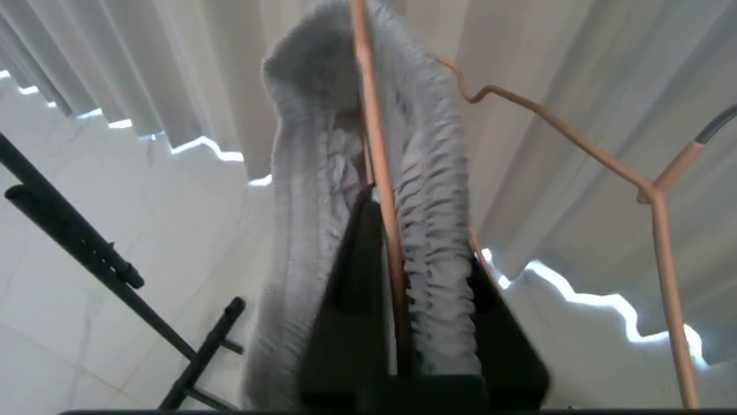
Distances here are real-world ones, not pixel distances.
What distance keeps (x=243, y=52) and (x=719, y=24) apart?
3.343 feet

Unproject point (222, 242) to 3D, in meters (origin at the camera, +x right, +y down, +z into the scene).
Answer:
(-0.488, 0.126, 1.262)

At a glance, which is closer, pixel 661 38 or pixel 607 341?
pixel 661 38

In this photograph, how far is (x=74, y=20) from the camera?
116.3cm

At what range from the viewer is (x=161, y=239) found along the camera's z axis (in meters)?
1.252

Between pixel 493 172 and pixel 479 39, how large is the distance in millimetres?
366

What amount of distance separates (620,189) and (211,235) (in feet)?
4.002

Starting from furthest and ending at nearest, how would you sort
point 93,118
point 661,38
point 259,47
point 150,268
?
1. point 93,118
2. point 150,268
3. point 259,47
4. point 661,38

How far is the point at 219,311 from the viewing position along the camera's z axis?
3.671ft

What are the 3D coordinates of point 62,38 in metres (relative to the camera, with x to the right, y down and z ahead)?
(-1.042, -0.570, 1.262)

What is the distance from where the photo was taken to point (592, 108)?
2.553 feet

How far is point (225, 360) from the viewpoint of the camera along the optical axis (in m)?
1.037

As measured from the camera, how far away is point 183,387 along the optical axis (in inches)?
38.03

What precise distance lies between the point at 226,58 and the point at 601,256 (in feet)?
3.998

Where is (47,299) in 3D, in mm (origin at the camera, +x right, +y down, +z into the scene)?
(-958, 283, 1102)

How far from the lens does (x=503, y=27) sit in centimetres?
73.0

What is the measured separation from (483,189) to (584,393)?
65.6 centimetres

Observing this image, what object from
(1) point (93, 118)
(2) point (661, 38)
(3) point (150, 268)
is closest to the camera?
(2) point (661, 38)

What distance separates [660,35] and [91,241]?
99.7 centimetres

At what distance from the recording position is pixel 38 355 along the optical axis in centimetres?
100.9

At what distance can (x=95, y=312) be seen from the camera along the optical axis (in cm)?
108.9

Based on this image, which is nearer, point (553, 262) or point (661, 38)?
point (661, 38)
